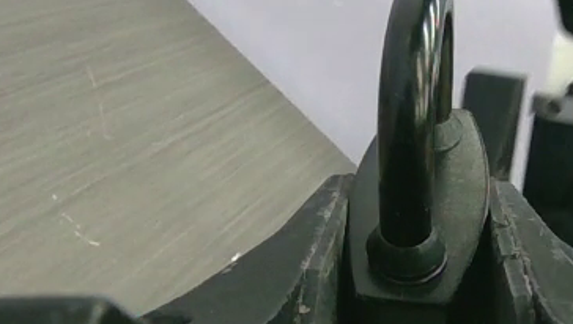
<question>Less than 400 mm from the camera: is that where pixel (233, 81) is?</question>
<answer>No</answer>
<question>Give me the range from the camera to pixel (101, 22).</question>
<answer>About 795 mm</answer>
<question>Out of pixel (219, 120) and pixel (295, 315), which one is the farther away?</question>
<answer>Pixel (219, 120)</answer>
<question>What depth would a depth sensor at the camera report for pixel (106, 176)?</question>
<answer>About 653 mm</answer>
